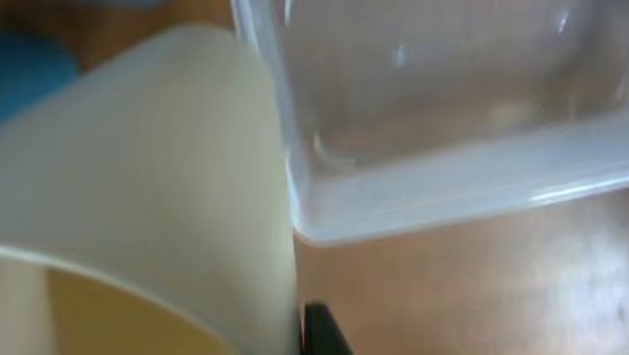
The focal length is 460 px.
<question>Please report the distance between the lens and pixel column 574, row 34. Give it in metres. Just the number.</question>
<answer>0.336</answer>
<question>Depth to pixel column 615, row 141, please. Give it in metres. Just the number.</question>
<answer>0.304</answer>
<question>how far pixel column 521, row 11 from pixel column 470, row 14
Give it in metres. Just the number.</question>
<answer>0.037</answer>
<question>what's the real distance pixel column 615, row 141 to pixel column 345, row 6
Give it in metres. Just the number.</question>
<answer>0.206</answer>
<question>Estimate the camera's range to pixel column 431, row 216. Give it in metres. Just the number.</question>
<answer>0.272</answer>
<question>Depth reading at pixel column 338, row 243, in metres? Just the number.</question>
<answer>0.379</answer>
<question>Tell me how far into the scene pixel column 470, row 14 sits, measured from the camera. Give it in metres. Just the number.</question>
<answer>0.334</answer>
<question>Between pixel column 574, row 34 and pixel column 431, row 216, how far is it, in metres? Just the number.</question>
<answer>0.189</answer>
